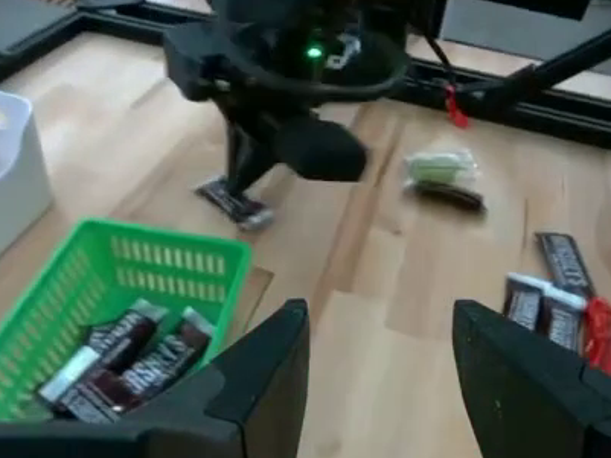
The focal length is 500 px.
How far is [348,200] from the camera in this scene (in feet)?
1.408

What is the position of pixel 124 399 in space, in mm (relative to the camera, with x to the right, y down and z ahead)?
(-97, 92, 269)

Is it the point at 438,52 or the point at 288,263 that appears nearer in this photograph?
the point at 288,263

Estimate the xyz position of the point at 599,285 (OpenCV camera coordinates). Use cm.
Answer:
(23.1, 4.4, 37.0)

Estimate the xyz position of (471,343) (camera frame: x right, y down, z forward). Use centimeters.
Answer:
(3.1, 2.2, 9.1)

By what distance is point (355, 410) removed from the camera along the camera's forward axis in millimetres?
295

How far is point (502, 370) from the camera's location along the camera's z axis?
0.078 meters

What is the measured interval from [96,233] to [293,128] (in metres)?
0.142

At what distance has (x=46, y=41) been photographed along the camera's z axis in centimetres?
57.8

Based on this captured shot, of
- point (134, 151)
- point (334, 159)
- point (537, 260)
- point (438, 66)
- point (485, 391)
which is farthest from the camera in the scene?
point (438, 66)

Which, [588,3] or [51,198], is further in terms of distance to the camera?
[588,3]

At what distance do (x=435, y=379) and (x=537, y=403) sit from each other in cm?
25.8

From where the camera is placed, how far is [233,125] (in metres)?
0.377

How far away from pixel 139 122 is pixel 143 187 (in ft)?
0.330

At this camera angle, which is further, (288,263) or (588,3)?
(588,3)

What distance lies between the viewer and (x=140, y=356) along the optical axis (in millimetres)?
299

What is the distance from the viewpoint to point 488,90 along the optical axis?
20.39 inches

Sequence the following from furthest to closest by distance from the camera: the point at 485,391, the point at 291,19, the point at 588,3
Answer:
the point at 588,3, the point at 291,19, the point at 485,391

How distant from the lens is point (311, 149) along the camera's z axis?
0.307 meters

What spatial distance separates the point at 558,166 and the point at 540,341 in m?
0.459

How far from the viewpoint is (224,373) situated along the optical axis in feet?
0.236

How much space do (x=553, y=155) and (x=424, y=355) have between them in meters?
0.292

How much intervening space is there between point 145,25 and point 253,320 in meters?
0.451
